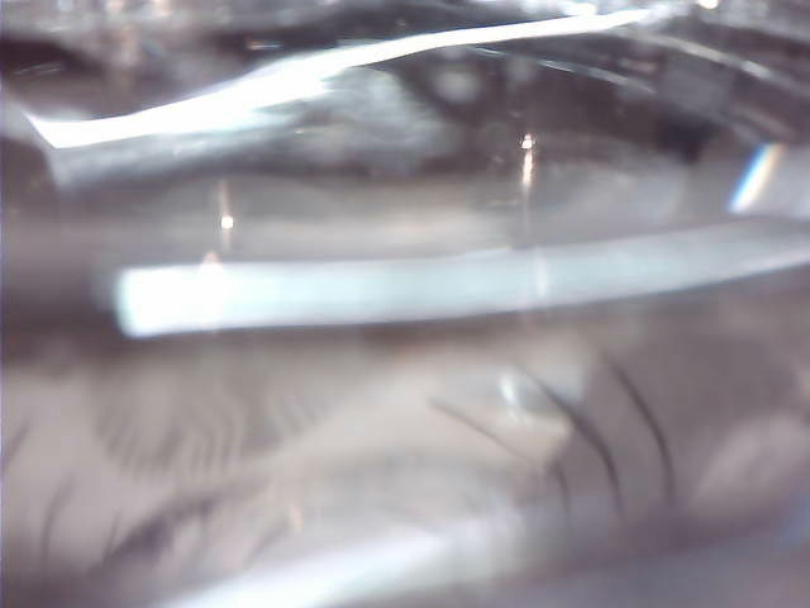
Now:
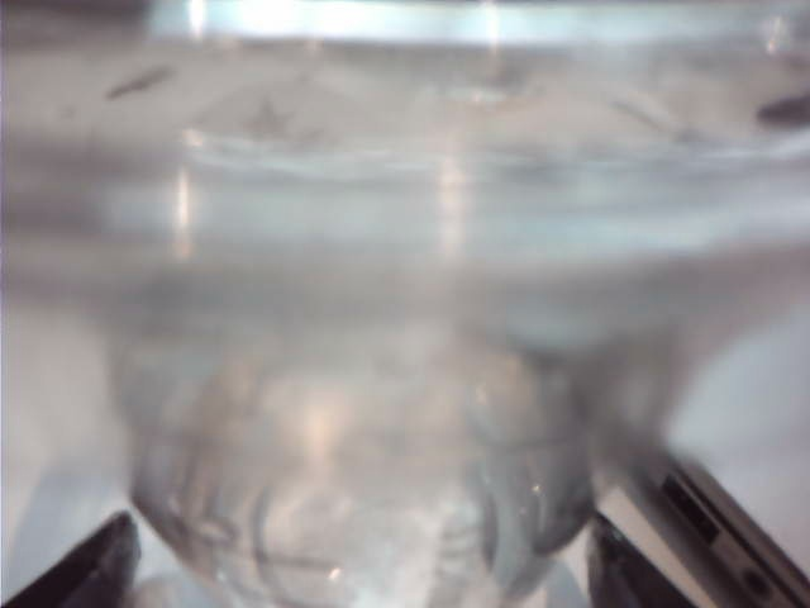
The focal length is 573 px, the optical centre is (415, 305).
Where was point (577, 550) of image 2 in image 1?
on the gripper
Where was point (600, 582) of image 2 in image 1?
on the gripper
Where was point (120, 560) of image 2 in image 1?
on the gripper
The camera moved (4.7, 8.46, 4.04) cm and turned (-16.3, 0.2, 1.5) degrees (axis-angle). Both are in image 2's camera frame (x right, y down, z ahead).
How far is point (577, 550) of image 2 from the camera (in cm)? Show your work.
Match in image 1: it moves with the camera, so can't triangulate
Depth ≈ 9.0 cm
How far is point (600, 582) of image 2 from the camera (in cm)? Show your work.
Match in image 1: it moves with the camera, so can't triangulate
Depth ≈ 8.0 cm
